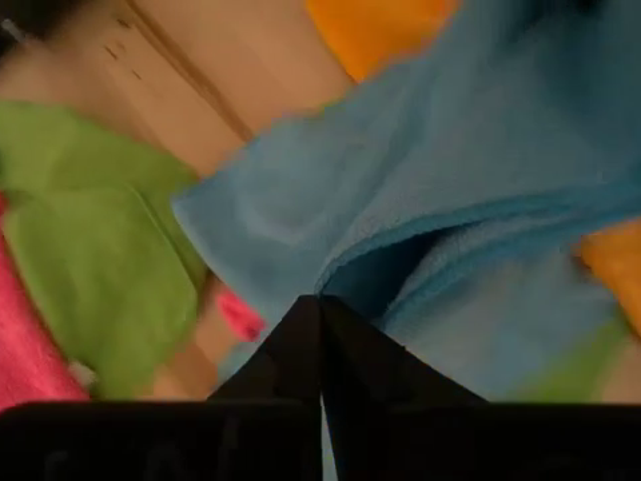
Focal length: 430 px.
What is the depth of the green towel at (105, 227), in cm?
31.1
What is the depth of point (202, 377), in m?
0.282
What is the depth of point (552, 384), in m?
0.225
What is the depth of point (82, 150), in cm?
31.4
